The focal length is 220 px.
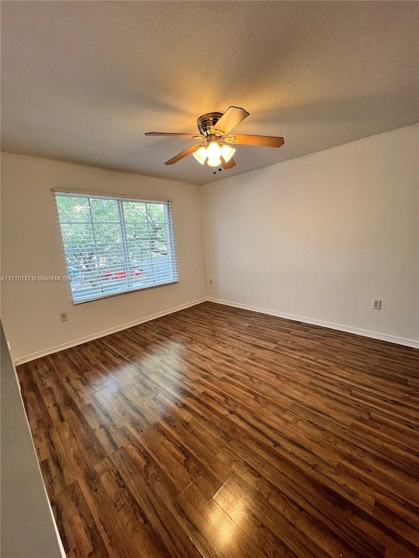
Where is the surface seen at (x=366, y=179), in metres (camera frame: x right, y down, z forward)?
(1.83, -1.16, 2.59)

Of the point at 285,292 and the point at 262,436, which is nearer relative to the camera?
the point at 262,436

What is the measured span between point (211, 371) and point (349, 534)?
56.4 inches

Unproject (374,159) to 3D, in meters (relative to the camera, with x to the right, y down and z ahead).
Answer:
(1.85, -1.35, 2.52)

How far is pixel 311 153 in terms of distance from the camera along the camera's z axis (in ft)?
9.65

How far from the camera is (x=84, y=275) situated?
10.1 ft

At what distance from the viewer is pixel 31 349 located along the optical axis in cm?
270

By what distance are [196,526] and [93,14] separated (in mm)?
2425

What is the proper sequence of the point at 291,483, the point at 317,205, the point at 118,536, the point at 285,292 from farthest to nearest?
1. the point at 285,292
2. the point at 317,205
3. the point at 291,483
4. the point at 118,536

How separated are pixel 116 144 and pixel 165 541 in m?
3.05

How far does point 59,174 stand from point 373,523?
400 centimetres

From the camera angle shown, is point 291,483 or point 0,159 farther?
point 0,159

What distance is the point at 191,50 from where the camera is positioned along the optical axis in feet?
4.03

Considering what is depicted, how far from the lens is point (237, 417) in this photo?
67.1 inches

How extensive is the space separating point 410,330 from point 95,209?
13.8 feet

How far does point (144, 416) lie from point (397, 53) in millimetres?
2934

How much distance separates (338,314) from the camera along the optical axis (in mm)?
3055

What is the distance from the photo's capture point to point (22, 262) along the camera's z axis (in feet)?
8.47

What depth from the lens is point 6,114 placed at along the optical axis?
1.70 metres

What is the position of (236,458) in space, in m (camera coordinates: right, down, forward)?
(0.17, 1.12, 1.39)

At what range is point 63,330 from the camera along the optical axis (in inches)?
116

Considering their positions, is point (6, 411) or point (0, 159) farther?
point (0, 159)

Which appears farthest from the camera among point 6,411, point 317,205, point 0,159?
point 317,205
